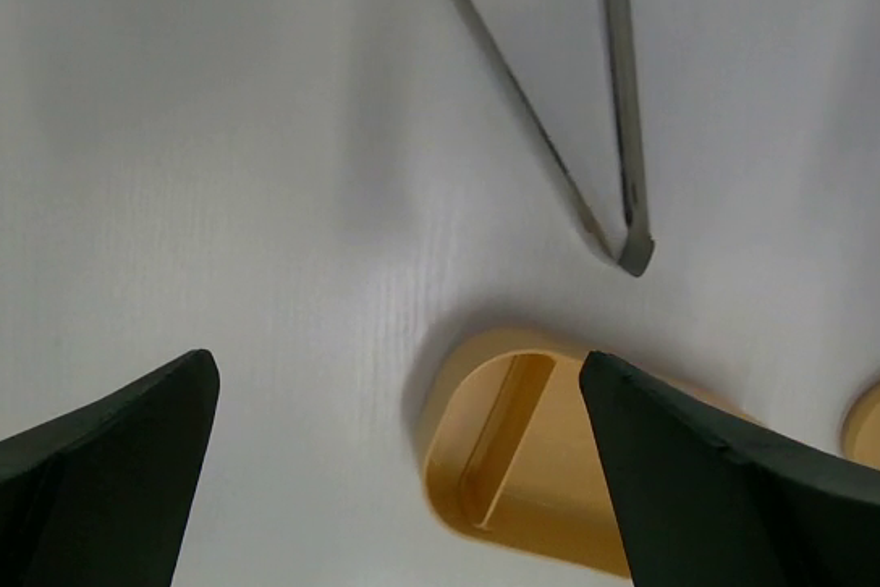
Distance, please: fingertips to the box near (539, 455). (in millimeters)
214
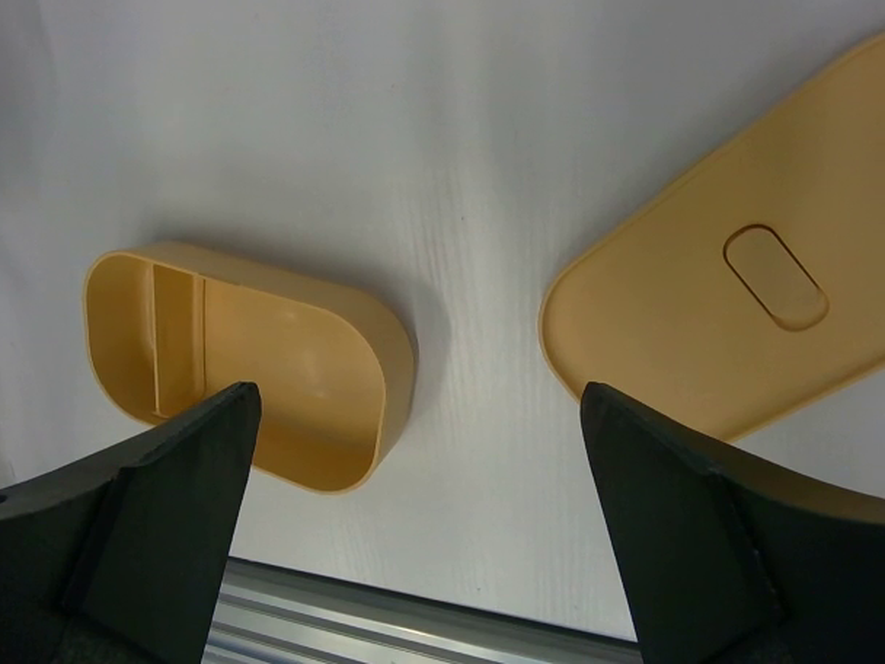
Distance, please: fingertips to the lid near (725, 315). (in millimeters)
148
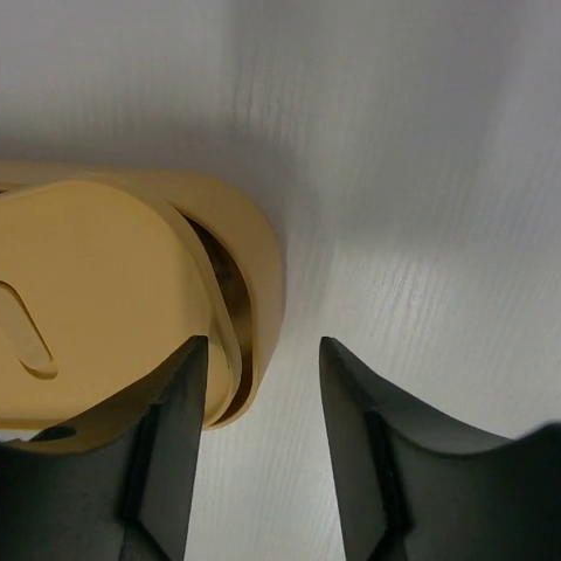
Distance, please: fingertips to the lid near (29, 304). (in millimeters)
94
